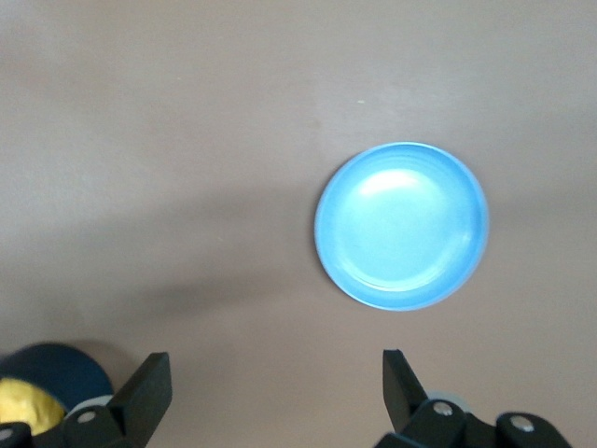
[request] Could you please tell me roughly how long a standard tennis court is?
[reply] A standard tennis court is about 23.8 metres (78 feet) long.
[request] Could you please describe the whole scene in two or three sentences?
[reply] A shiny, round, light blue plate lies on a plain greyish-beige surface, right of centre. Two black gripper fingers reach in from the bottom edge. At the lower left, partly hidden by a finger, is a rounded dark blue object with something yellow showing in it.
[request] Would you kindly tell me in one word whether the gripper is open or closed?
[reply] Open
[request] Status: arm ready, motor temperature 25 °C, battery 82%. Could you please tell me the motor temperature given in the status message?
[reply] 25 °C
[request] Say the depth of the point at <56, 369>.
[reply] Close to 420 mm.
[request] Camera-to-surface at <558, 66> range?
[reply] Maybe 410 mm.
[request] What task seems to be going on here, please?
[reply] It looks like a tabletop pick-and-place task, perhaps involving the blue plate and the dark blue object, though the exact goal isn't clear.
